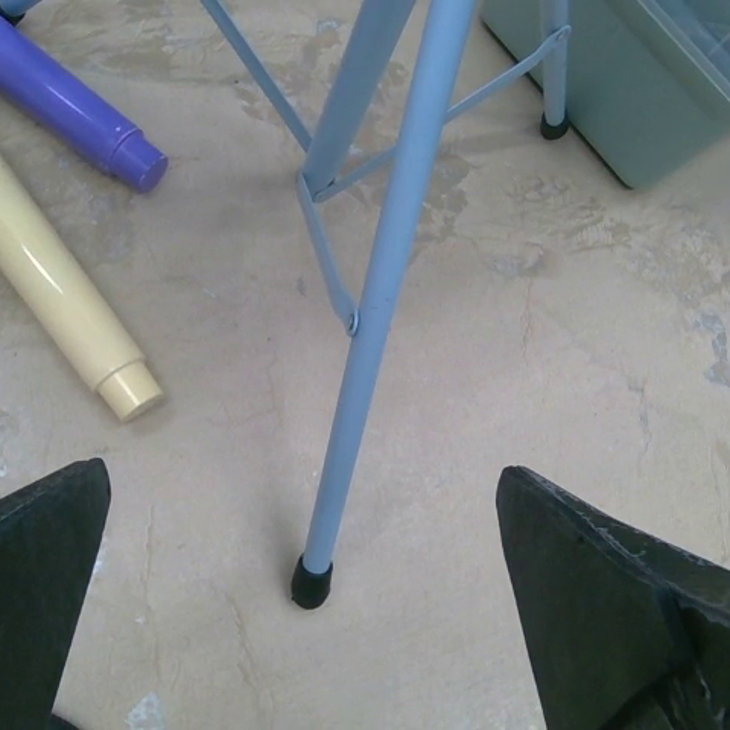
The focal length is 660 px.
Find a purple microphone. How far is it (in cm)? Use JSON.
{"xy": [31, 92], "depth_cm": 35.4}
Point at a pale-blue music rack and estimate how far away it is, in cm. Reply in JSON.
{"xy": [380, 289], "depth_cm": 23.6}
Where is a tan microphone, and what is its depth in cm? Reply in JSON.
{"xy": [0, 228], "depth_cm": 31.8}
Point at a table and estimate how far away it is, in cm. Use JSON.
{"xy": [624, 380], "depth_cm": 42.8}
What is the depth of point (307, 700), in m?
0.32
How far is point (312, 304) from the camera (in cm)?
38.6
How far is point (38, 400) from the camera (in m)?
0.33
